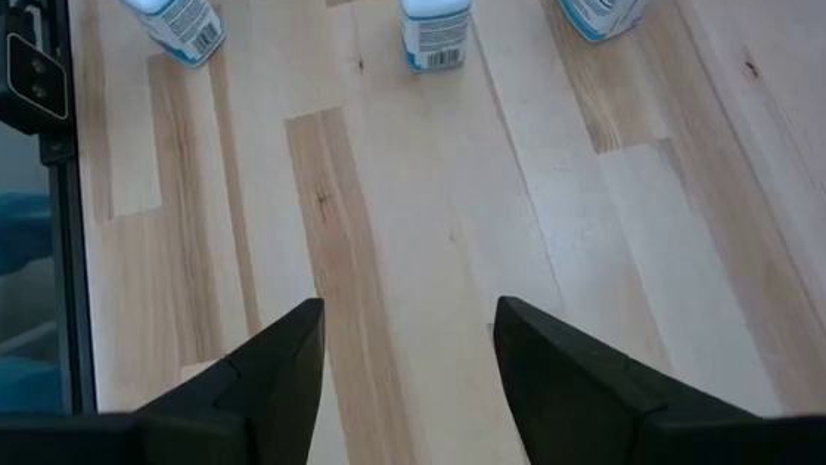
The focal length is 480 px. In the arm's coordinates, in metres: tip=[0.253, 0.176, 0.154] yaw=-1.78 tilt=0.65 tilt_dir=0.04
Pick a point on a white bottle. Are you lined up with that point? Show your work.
White bottle: pixel (428, 12)
Where the gripper would land if lowered straight down: (440, 349)
Gap right in the picture ≈ 0.002 m
Gap up in the picture ≈ 0.167 m
Picture right, in the arm's axes = (cos(yaw), sin(yaw)) = (cos(-1.78), sin(-1.78)) = (-0.208, -0.978)
Picture up, in the arm's axes = (-sin(yaw), cos(yaw)) = (0.978, -0.208)
Move = gap right × picture right + gap up × picture up = 0.002 × (-0.208, -0.978) + 0.167 × (0.978, -0.208) = (0.163, -0.037) m
New position = tip + move = (0.253, 0.176) + (0.163, -0.037) = (0.416, 0.139) m
Distance to move = √(0.163² + (-0.037)²) = 0.167 m
Lined up (within 0.02 m)? 0.167 ≥ 0.02, so no
